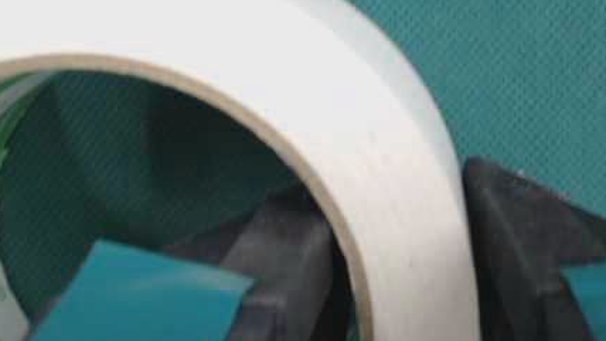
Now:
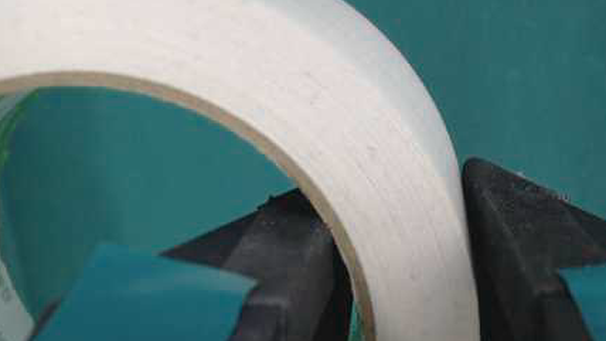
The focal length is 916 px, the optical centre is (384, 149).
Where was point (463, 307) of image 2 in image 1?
moved
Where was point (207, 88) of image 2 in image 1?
moved
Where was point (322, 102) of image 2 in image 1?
moved
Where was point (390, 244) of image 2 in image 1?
moved
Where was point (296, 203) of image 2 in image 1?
on the gripper
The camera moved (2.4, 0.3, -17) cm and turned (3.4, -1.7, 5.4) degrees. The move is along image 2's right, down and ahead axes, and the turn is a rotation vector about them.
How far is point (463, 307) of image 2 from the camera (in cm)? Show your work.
In image 1: it moved, so can't triangulate
Depth ≈ 12.2 cm
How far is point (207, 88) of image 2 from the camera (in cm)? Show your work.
In image 1: it moved, so can't triangulate
Depth ≈ 11.1 cm
